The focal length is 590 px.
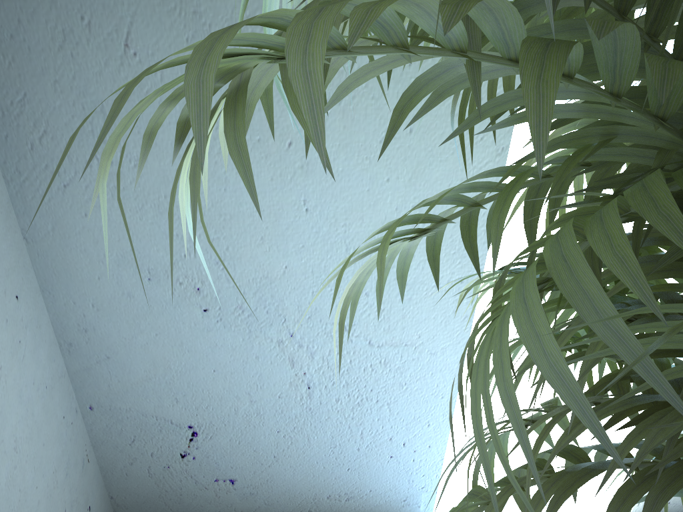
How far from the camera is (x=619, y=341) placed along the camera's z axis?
0.19 meters

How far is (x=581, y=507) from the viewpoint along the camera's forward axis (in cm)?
222

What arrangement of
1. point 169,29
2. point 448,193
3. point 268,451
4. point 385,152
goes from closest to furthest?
point 448,193
point 169,29
point 385,152
point 268,451

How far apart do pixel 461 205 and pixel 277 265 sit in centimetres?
109

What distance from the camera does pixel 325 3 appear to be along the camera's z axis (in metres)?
0.30

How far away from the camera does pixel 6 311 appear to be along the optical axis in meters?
1.33

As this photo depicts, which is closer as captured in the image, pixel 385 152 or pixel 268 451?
pixel 385 152

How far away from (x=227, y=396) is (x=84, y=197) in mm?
714

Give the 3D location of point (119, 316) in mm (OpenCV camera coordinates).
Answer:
(-583, 158, 1550)

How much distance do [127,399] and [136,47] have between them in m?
1.03

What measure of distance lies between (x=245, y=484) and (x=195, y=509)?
231 mm

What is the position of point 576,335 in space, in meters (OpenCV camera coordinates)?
(0.20, 0.07, 0.50)

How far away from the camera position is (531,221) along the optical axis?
45cm

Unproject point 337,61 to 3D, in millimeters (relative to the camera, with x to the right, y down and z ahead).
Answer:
(-2, -89, 270)

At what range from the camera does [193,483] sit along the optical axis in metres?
1.97

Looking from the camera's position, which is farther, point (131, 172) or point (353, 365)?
point (353, 365)

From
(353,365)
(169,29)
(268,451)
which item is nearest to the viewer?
(169,29)

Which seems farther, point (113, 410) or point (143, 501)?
point (143, 501)

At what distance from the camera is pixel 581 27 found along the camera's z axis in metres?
0.29

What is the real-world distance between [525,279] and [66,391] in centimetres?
170

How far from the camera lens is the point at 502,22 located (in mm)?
215

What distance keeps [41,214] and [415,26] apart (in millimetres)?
1229

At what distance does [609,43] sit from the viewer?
0.73 feet
